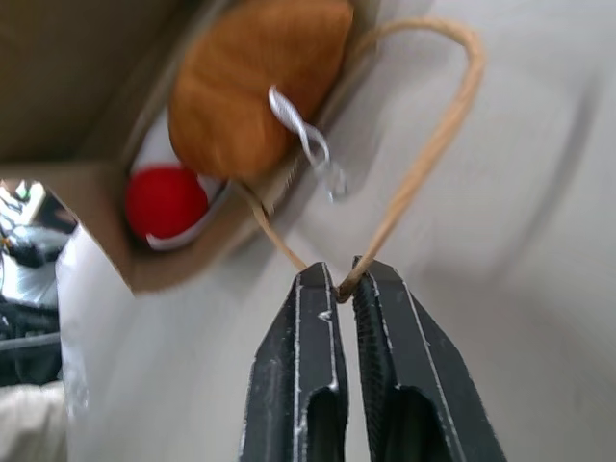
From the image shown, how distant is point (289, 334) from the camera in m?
0.067

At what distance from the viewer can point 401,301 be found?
7.4cm

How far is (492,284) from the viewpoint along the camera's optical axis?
9.8cm

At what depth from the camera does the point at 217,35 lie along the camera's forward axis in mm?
154

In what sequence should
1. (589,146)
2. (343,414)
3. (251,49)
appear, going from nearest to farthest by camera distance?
(343,414) < (589,146) < (251,49)

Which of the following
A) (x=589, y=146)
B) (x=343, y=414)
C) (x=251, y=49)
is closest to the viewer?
(x=343, y=414)

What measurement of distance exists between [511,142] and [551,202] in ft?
0.070

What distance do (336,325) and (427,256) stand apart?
0.055 m

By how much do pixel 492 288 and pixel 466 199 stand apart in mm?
28

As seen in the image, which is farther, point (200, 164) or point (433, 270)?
point (200, 164)

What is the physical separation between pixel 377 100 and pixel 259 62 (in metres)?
0.050

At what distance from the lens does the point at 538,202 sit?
3.90 inches

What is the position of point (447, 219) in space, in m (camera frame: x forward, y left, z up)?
(0.114, -0.043, 0.003)

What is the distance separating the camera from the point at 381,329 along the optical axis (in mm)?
68

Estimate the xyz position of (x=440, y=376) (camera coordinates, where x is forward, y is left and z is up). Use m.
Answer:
(0.061, -0.022, -0.024)

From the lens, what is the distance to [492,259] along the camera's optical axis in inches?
3.99

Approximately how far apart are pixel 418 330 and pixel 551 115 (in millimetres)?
77

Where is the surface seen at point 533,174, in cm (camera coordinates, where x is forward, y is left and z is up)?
(10.2, -6.3, 1.5)

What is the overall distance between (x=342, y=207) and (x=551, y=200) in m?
0.070

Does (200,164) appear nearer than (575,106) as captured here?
No

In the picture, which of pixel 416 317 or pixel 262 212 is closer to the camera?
pixel 416 317

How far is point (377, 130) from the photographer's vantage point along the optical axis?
147 millimetres

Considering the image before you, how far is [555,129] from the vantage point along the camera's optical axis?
102 millimetres
